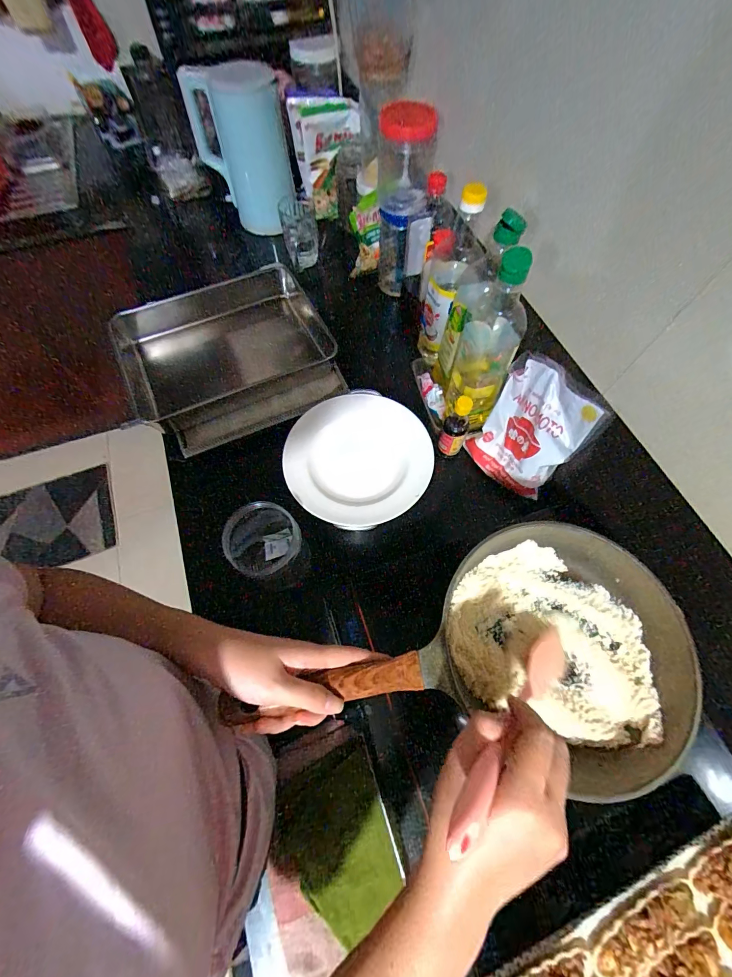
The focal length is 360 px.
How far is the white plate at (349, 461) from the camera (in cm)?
52.7
